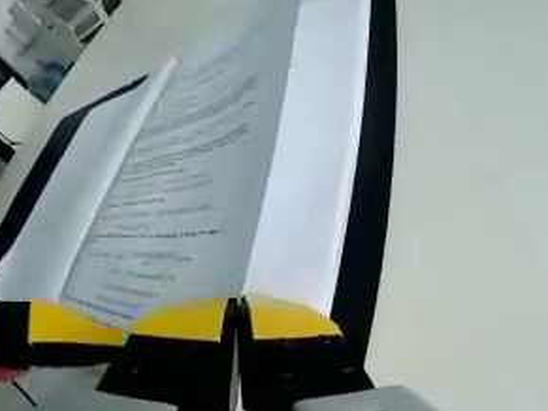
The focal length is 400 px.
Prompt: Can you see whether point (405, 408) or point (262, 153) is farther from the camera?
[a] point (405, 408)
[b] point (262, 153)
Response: [b] point (262, 153)

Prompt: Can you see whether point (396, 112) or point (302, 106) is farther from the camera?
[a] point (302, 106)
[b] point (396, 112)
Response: [a] point (302, 106)

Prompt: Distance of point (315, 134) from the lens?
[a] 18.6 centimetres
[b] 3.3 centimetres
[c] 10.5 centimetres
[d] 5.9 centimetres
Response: [a] 18.6 centimetres

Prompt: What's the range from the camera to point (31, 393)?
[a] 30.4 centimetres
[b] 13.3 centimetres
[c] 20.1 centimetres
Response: [c] 20.1 centimetres

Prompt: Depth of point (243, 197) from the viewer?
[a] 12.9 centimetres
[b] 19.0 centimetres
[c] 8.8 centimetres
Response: [b] 19.0 centimetres

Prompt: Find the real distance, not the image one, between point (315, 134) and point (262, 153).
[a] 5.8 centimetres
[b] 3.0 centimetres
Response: [b] 3.0 centimetres

